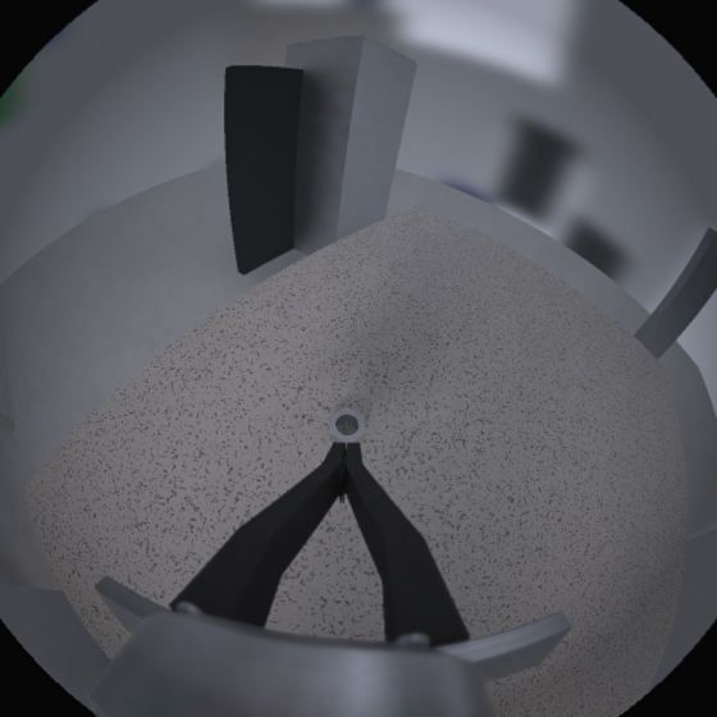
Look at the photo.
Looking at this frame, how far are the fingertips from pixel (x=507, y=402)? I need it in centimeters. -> 18.3 cm
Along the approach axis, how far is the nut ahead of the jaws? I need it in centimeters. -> 6.0 cm
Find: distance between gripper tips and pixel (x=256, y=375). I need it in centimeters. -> 12.0 cm
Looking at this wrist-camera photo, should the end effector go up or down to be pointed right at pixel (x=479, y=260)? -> up
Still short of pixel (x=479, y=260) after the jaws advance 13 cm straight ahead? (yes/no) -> yes
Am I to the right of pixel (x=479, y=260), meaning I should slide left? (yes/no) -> no
